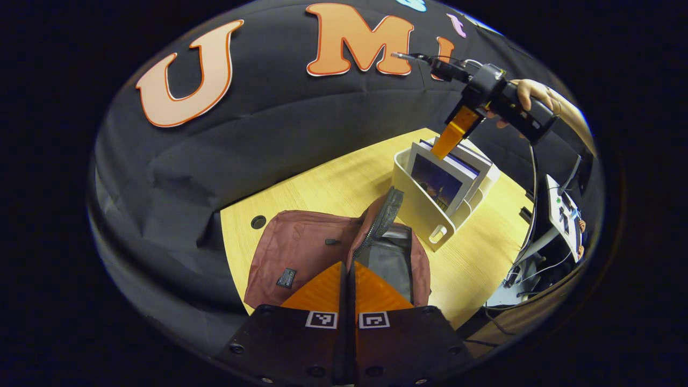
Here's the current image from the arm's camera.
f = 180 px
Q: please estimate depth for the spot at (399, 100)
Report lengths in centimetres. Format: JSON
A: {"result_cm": 54.7}
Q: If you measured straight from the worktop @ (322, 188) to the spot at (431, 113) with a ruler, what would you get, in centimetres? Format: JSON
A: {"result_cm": 72.7}
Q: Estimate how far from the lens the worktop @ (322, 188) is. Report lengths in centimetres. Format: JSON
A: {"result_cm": 59.2}
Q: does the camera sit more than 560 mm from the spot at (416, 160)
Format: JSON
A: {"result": false}
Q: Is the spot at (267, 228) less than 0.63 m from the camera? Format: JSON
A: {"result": true}
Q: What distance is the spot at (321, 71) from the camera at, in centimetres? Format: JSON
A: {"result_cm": 31.8}
